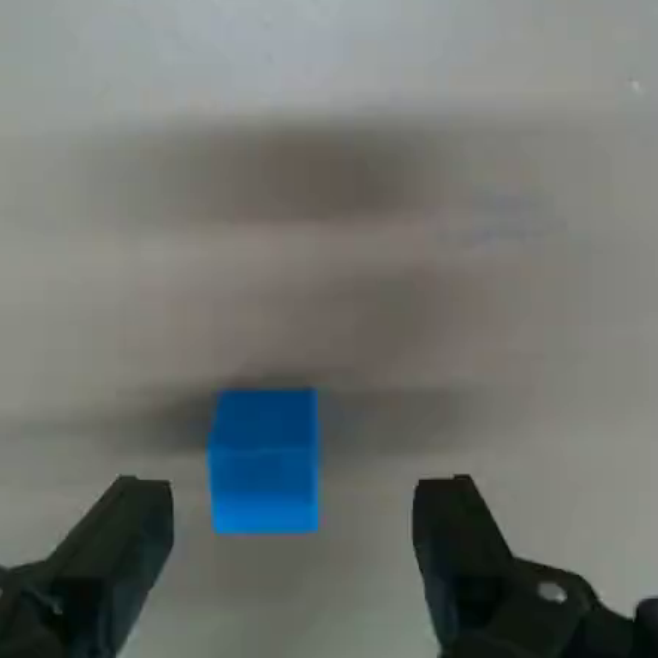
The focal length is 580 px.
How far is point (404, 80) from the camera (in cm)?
17.0
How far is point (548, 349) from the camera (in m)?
0.21
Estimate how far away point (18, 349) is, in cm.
19.9
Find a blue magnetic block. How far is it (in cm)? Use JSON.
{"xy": [266, 458], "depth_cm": 17.8}
